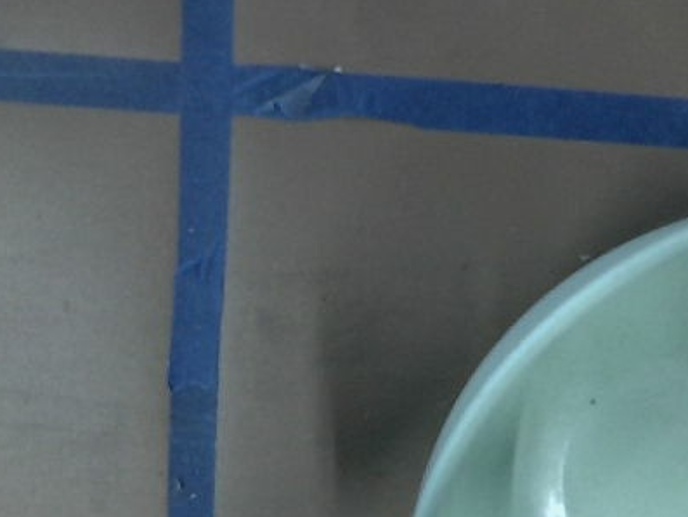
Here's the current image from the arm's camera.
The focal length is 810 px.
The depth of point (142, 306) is 17.1 centimeters.
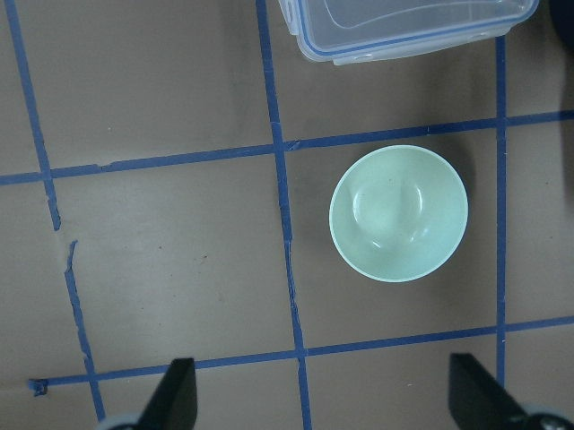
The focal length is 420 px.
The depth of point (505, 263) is 47.4 centimeters.
